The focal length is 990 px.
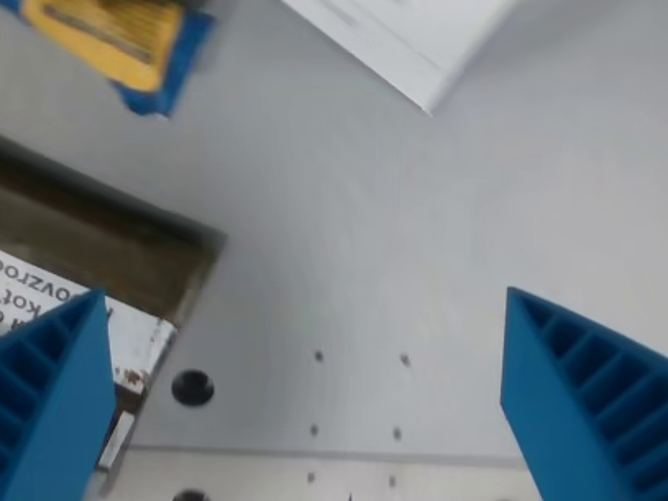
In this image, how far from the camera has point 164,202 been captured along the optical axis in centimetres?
38.3

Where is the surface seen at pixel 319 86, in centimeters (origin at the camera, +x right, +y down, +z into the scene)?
(-0.5, -6.0, 36.8)

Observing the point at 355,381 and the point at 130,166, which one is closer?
the point at 130,166

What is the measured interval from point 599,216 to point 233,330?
0.152 m

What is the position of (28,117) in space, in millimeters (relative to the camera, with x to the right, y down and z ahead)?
(-113, -49, 368)

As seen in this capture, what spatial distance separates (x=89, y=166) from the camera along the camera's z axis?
37.6 centimetres

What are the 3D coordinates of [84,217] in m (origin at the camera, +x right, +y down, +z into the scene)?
(-0.095, -0.012, 0.377)

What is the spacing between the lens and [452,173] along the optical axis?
0.382 m

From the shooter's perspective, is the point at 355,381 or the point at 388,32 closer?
the point at 388,32

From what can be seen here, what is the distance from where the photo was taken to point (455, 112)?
14.68 inches

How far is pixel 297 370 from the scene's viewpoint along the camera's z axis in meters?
0.412

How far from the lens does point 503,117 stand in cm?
37.4

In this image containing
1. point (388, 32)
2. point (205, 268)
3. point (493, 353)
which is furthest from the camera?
point (493, 353)

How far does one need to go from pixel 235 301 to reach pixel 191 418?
59mm

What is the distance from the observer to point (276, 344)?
0.407 meters

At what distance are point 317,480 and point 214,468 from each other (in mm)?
46

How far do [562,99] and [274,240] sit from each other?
0.120 metres

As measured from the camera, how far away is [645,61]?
1.208 ft

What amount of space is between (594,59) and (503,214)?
0.214 feet

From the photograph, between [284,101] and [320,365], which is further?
[320,365]

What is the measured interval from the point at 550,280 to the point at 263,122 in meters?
0.131

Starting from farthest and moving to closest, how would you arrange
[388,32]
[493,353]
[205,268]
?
[493,353]
[205,268]
[388,32]

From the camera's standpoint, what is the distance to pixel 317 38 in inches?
14.22
